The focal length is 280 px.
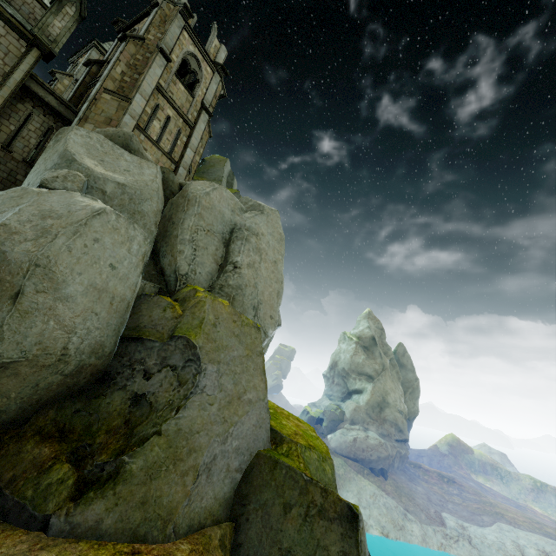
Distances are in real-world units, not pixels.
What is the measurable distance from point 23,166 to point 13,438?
13521 millimetres

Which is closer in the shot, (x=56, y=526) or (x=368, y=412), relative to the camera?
(x=56, y=526)

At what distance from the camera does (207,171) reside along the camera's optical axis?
23.7 metres

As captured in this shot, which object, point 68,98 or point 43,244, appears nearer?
point 43,244

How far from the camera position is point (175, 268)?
1289 cm

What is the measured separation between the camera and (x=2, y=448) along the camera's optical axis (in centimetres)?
648

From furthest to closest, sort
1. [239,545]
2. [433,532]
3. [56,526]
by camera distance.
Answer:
[433,532]
[239,545]
[56,526]

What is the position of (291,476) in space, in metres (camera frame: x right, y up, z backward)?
(0.41, -6.04, -8.46)

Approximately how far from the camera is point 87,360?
793cm

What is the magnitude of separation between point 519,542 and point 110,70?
194 feet

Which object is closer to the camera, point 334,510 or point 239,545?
point 239,545

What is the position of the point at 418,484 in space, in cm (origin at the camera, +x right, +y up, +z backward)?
(2107, -3099, -4175)

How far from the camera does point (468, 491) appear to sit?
4478cm

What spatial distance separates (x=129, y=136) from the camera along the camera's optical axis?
13.5 meters

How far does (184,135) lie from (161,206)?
32.0ft

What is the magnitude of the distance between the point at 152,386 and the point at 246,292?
7.20 meters

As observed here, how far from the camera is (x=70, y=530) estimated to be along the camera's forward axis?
5723mm

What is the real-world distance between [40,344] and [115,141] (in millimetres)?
10705

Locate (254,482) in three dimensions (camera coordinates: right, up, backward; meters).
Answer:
(-0.69, -6.11, -8.30)

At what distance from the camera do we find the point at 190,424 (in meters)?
7.94

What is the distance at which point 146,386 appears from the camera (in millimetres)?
8547

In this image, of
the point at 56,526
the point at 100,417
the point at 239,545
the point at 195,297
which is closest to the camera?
the point at 56,526

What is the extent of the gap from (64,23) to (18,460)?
2065 centimetres
